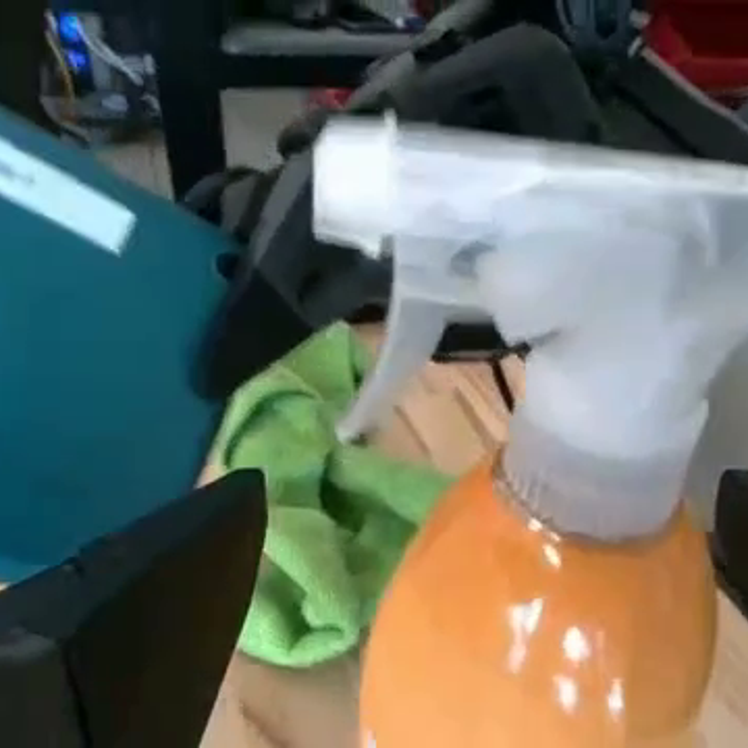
Q: in the gripper frame, how should the end effector translate to align with the bottle?
A) left by 2.1 centimeters; down by 3.8 centimeters B) right by 2.1 centimeters; up by 3.8 centimeters C) right by 2.1 centimeters; down by 3.8 centimeters D) left by 2.1 centimeters; up by 3.8 centimeters
-> B) right by 2.1 centimeters; up by 3.8 centimeters
Quick one: lateral offset from the jaws to the lime microfiber cloth at (350,497)?
A) left by 5.4 centimeters B) right by 5.4 centimeters
-> A) left by 5.4 centimeters
With 40 centimeters more along my pointing direction, would I still be short of the lime microfiber cloth at (350,497)?
A) No B) Yes
-> A) No
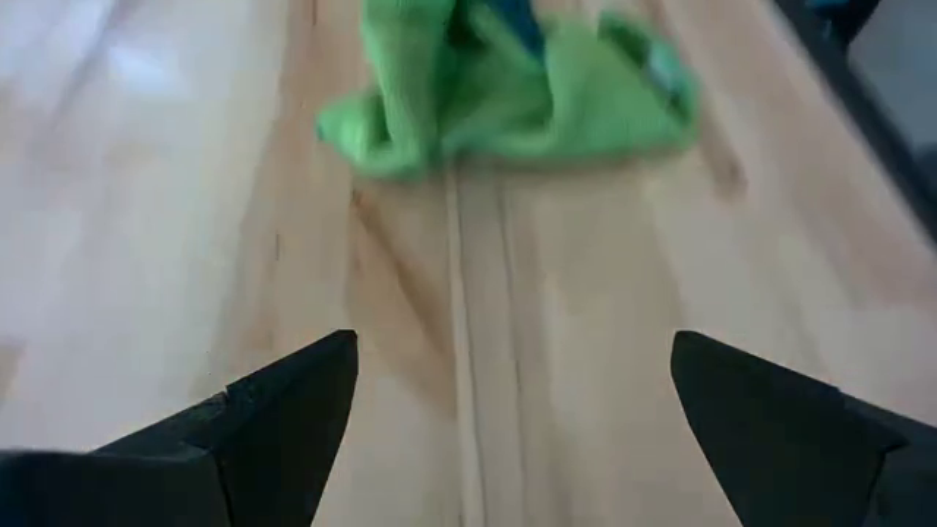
Q: in the gripper frame, how should the end effector translate to align with the lime microfiber cloth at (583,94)?
A) left by 4.2 centimeters; up by 5.7 centimeters B) right by 4.2 centimeters; down by 5.7 centimeters C) right by 4.2 centimeters; up by 5.7 centimeters D) left by 4.2 centimeters; down by 5.7 centimeters
-> C) right by 4.2 centimeters; up by 5.7 centimeters
With 7.3 centimeters more along my pointing direction, would I still be short of the lime microfiber cloth?
A) Yes B) No
-> A) Yes
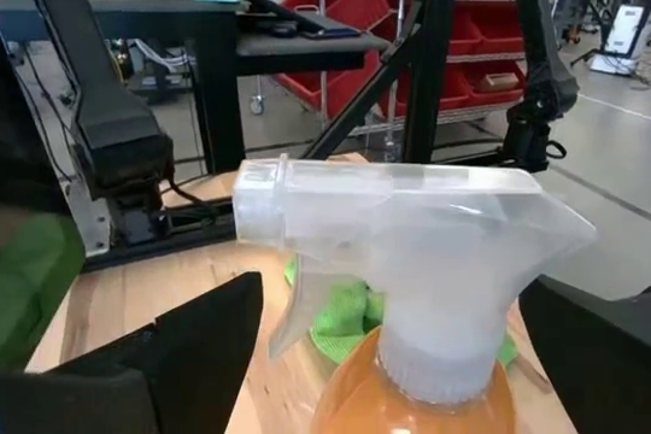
Q: in the gripper frame, how should the end effector translate to align with the lime microfiber cloth at (349,317)?
A) left by 1.7 centimeters; down by 14.0 centimeters B) left by 1.7 centimeters; up by 14.0 centimeters
-> A) left by 1.7 centimeters; down by 14.0 centimeters
With 9 centimeters more along my pointing direction, would I still be short of the lime microfiber cloth at (349,317)?
A) No B) Yes
-> B) Yes
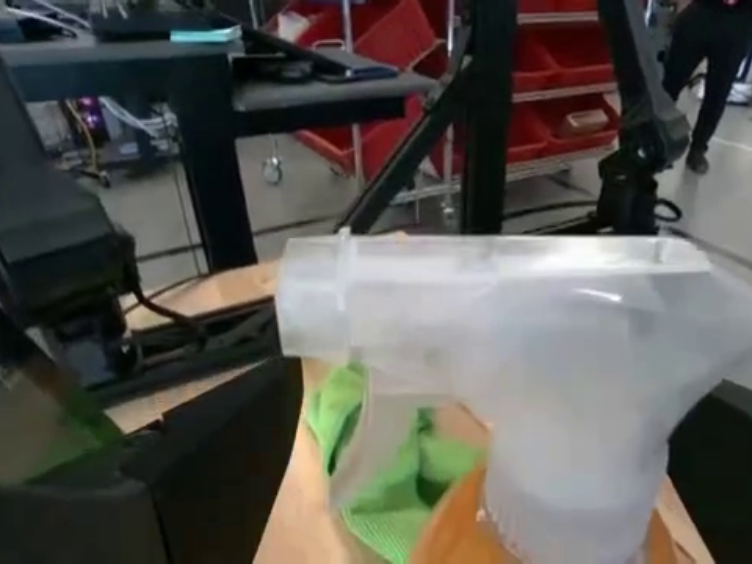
Q: in the gripper frame, how should the end effector translate to align with the lime microfiber cloth at (387,511)?
A) left by 3.2 centimeters; up by 16.3 centimeters B) right by 3.2 centimeters; up by 16.3 centimeters C) right by 3.2 centimeters; down by 16.3 centimeters D) left by 3.2 centimeters; down by 16.3 centimeters
-> D) left by 3.2 centimeters; down by 16.3 centimeters
With 25 centimeters more along my pointing direction, would I still be short of the lime microfiber cloth at (387,511)?
A) Yes B) No
-> B) No
